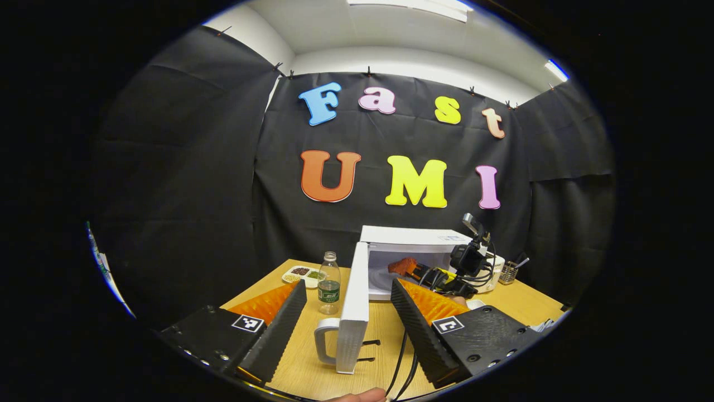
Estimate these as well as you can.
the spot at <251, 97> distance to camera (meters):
0.63
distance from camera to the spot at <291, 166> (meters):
0.83
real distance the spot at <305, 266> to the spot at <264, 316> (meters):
0.69
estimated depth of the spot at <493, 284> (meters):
0.43
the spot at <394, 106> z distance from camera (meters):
0.85
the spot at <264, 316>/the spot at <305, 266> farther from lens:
spot at <305, 266>
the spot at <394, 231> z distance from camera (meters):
0.62
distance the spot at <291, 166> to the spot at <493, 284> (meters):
1.06
